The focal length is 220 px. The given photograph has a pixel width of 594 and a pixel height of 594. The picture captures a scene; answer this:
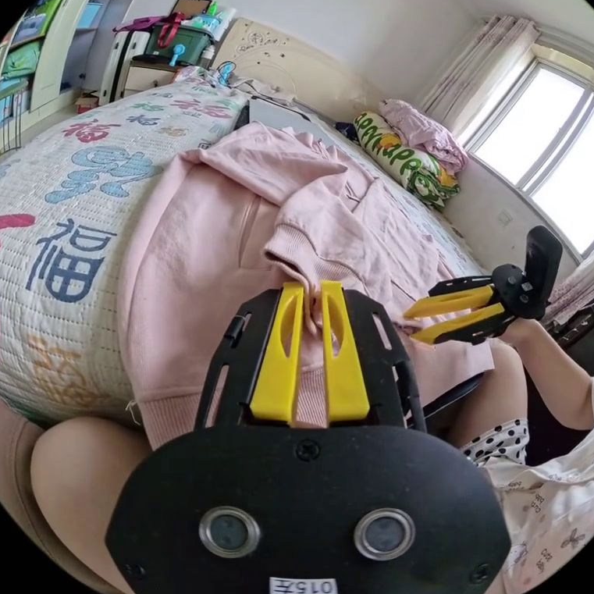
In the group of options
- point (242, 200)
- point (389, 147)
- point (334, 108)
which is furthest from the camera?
point (334, 108)

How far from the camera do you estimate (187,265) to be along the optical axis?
0.267 metres

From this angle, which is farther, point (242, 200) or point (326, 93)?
point (326, 93)

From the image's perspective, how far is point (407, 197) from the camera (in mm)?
1577

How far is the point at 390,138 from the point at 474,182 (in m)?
1.139

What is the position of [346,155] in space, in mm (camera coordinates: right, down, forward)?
(249, -720, 957)

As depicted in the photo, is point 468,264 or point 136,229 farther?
point 468,264

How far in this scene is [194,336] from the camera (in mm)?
227

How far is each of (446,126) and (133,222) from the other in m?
3.511

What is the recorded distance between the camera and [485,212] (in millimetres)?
1749

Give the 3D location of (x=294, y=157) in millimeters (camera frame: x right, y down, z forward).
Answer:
(-11, -384, 530)

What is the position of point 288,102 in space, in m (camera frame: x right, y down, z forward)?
(-0.146, -2.329, 2.000)

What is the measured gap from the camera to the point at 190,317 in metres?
0.236

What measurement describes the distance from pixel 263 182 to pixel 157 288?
0.328 meters

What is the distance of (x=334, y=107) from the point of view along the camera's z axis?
244.1cm

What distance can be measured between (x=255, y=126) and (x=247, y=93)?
1.877 metres

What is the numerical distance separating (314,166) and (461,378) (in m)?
0.656

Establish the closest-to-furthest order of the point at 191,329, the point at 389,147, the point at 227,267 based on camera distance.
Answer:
the point at 191,329 → the point at 227,267 → the point at 389,147

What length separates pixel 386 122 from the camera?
2.094m

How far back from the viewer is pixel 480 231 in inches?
71.96

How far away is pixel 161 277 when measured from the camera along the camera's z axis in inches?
9.45

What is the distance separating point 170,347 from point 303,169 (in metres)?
0.535

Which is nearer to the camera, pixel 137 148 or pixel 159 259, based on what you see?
pixel 159 259
